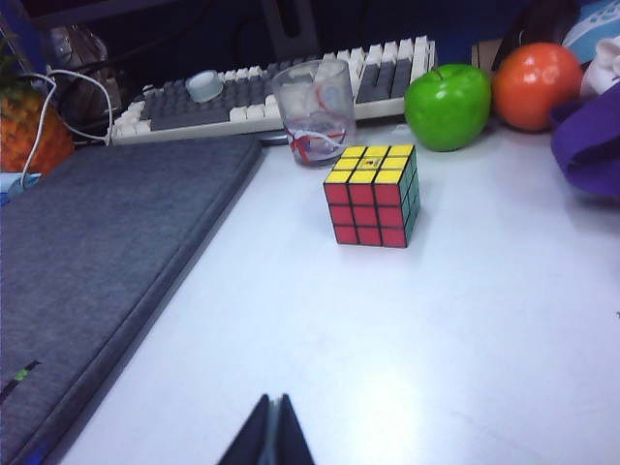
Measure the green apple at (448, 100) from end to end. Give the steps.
Real span ≈ 8.1 cm
Endpoints: (448, 64), (448, 150)
Span in the image = 150 - 64 = 86 px
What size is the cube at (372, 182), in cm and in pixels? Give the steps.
Real span ≈ 7.7 cm
Endpoints: (372, 146), (372, 244)
Span in the image = 244 - 146 = 98 px
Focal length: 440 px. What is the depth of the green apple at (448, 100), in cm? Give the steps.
Depth = focal length · real span / span in the image = 440 · 8.1 / 86 = 41.4 cm
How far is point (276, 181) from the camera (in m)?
0.470
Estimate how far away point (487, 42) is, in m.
0.575
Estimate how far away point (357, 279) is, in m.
0.318
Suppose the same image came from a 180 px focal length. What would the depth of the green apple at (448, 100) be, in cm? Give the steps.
Depth = focal length · real span / span in the image = 180 · 8.1 / 86 = 17.0 cm
